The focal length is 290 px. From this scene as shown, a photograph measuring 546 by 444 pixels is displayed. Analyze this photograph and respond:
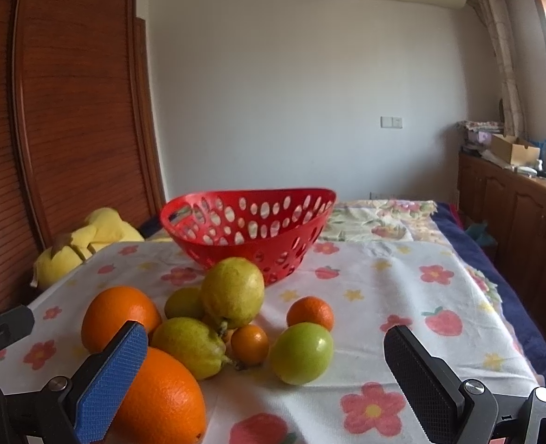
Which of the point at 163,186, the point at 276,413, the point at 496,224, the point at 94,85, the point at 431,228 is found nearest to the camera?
the point at 276,413

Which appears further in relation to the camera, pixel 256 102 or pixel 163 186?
pixel 163 186

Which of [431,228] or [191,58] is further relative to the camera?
[191,58]

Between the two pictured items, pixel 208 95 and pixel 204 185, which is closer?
pixel 208 95

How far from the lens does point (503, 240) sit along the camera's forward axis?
129.7cm

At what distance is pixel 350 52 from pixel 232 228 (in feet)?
6.304

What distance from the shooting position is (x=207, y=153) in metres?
2.276

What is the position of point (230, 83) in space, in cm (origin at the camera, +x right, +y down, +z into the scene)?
(-32.3, -107.8, 203.4)

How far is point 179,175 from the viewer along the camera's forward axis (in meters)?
2.394

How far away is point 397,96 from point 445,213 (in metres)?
1.058

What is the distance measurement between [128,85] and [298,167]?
4.556 ft

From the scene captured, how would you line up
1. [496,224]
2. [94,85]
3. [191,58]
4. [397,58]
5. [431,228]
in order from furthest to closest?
[191,58]
[397,58]
[496,224]
[431,228]
[94,85]

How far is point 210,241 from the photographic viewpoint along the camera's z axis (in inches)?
17.85

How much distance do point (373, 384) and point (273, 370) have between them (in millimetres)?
88

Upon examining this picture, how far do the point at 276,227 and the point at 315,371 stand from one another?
0.301 metres

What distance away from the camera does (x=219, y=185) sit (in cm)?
236.6

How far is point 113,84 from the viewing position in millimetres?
1047

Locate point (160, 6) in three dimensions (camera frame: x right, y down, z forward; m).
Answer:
(-0.952, -1.908, 1.833)

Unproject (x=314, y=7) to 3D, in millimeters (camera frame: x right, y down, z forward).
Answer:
(319, -1612, 1691)

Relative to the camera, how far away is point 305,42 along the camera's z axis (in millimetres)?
1815

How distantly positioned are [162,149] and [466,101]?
2.560 m

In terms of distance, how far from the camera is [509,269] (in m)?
1.209

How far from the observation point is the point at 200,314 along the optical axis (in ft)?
0.902
